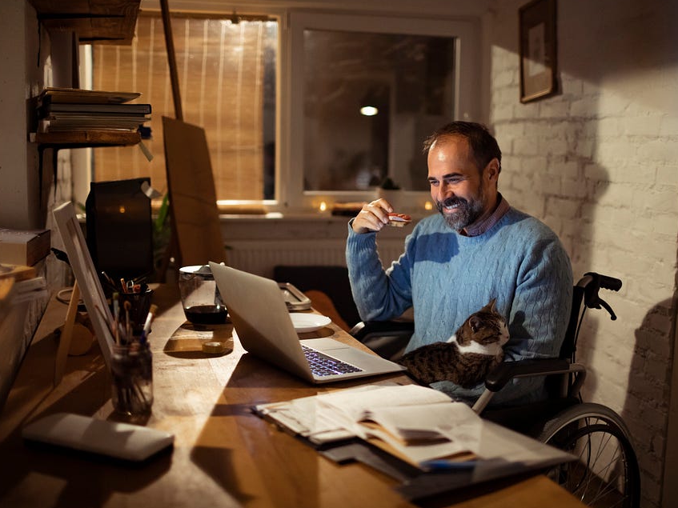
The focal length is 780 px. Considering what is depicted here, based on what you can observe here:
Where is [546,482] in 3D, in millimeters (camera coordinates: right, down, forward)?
(287, 317, 1077)

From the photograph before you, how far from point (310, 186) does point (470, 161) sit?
2122 mm

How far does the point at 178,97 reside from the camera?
11.8 ft

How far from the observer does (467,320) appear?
75.7 inches

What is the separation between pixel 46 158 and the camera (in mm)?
2575

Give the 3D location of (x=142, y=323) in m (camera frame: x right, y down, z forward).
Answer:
(-0.47, 0.17, 1.89)

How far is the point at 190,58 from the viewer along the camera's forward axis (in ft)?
13.5

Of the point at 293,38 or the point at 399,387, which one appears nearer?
the point at 399,387

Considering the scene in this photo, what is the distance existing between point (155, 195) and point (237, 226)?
1280mm

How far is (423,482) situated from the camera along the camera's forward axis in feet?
3.38

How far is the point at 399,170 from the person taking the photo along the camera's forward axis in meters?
4.35

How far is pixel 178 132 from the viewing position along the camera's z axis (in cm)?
350

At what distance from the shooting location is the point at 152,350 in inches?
71.9

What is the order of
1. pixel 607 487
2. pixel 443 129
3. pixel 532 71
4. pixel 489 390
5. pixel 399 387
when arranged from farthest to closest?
pixel 532 71 → pixel 607 487 → pixel 443 129 → pixel 489 390 → pixel 399 387

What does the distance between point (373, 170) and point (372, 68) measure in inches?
21.8

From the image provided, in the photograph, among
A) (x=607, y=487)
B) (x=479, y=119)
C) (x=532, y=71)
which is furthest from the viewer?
(x=479, y=119)

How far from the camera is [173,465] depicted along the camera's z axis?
113cm

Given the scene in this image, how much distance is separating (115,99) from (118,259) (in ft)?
1.65

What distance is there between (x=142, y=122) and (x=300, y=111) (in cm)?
177

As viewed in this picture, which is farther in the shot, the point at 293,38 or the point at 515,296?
the point at 293,38

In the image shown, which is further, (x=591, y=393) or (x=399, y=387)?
(x=591, y=393)

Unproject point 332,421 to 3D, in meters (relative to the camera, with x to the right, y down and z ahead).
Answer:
(-0.01, 0.27, 1.25)

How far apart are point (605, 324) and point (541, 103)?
1.09 metres
